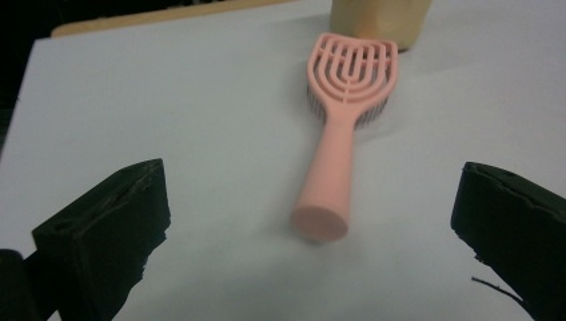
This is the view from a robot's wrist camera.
pixel x=549, y=139 distance from pixel x=313, y=191 (cm): 21.7
range to pixel x=431, y=32 (cm): 35.9
distance pixel x=505, y=109 to pixel x=509, y=228 (cm): 24.3
pixel x=505, y=109 camera distance (cm): 25.8
nearer of pixel x=285, y=234 and pixel x=509, y=228: pixel x=509, y=228
